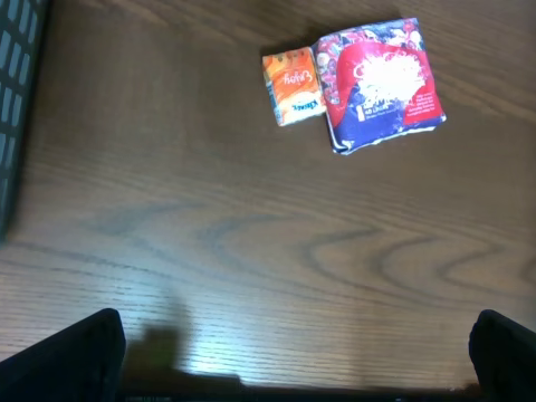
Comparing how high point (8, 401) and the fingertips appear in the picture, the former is lower.
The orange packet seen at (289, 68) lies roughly 34 cm from the fingertips.
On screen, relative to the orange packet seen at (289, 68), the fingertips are lower.
